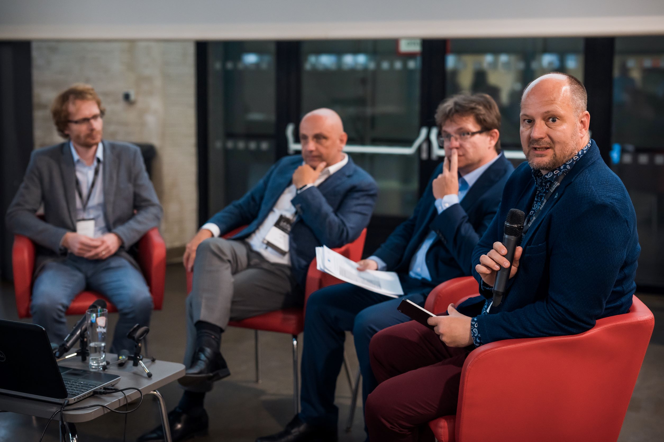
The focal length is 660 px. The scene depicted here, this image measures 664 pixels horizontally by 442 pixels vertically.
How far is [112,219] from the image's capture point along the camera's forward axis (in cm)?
315

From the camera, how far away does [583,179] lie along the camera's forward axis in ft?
5.47

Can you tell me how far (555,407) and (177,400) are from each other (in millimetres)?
1792

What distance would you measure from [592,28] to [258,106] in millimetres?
2825

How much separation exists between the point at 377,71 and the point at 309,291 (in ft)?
9.71

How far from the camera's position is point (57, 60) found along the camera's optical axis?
5133mm

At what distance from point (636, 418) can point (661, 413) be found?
0.15 m

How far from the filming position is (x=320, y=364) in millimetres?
2488

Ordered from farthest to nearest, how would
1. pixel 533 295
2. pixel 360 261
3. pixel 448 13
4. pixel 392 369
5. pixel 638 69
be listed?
pixel 638 69 → pixel 448 13 → pixel 360 261 → pixel 392 369 → pixel 533 295

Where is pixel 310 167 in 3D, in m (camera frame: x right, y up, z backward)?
(-0.10, 0.24, -2.93)

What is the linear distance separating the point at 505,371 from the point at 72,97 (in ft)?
7.96

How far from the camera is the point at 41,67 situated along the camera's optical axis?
202 inches

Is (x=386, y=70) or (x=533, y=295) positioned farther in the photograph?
(x=386, y=70)

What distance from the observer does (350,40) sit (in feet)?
17.1

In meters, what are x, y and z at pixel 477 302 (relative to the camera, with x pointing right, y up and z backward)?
(0.44, -0.24, -1.98)

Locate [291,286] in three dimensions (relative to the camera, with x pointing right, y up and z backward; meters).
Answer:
(-0.17, -0.28, -2.81)

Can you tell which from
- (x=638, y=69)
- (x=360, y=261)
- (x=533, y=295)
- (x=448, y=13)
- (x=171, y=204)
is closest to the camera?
(x=533, y=295)

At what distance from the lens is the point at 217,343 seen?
8.38 ft

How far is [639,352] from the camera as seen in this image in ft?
5.59

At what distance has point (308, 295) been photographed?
2.64 m

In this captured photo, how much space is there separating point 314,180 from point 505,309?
1352 mm

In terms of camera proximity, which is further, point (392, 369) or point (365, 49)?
point (365, 49)

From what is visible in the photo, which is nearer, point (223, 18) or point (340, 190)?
point (340, 190)
